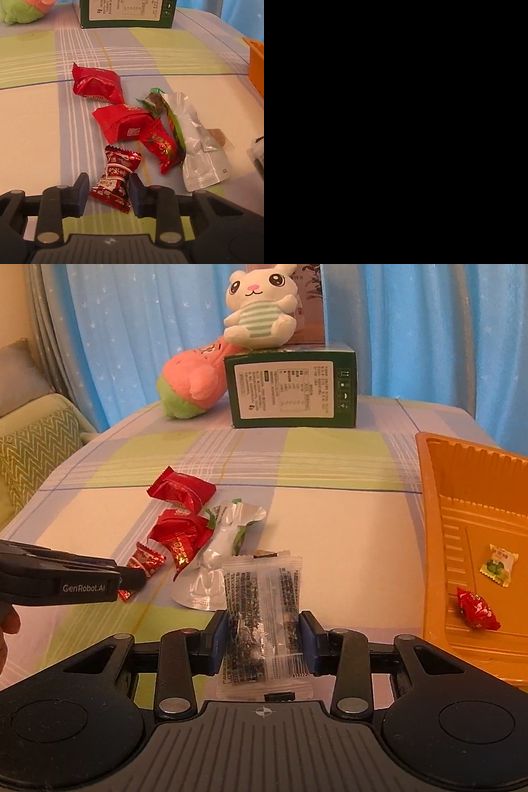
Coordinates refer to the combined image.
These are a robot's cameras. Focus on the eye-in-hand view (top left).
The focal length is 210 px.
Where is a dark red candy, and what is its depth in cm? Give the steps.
Pixel: (115, 179)
Edges: (108, 205), (127, 149)
Apparent size = sqrt((127 - 108)**2 + (205 - 149)**2) = 59 px
Physical size ~ 4.6 cm
Distance = focal length * physical size / apparent size = 210 * 4.6 / 59 = 16.4 cm
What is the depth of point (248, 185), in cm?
17.4
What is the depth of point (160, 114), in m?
0.217
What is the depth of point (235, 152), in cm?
20.2
